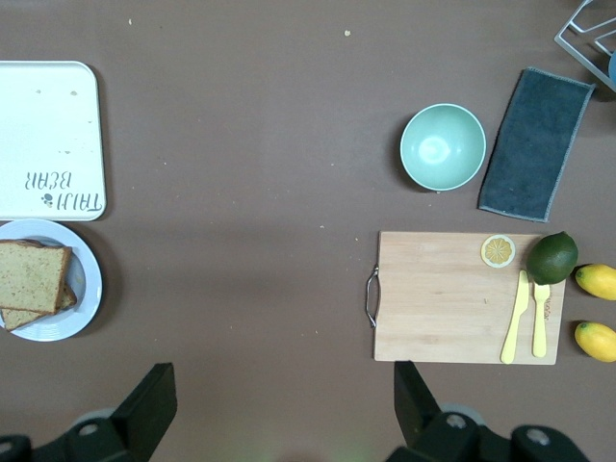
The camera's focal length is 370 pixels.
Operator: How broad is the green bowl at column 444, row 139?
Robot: About 13.0 centimeters.
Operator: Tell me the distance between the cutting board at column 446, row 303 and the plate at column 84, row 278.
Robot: About 64.0 centimeters.
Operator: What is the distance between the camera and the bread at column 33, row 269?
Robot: About 60.7 centimeters.
